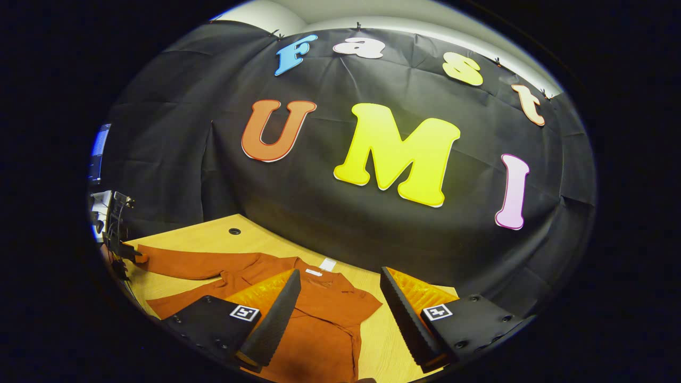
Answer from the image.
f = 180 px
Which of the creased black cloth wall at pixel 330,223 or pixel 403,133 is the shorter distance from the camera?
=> pixel 403,133
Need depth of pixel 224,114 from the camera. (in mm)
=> 671
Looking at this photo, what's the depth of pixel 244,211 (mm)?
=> 792
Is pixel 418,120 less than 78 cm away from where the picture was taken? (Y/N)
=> Y.
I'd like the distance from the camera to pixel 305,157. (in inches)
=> 24.1
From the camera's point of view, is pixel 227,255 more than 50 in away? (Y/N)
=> N.
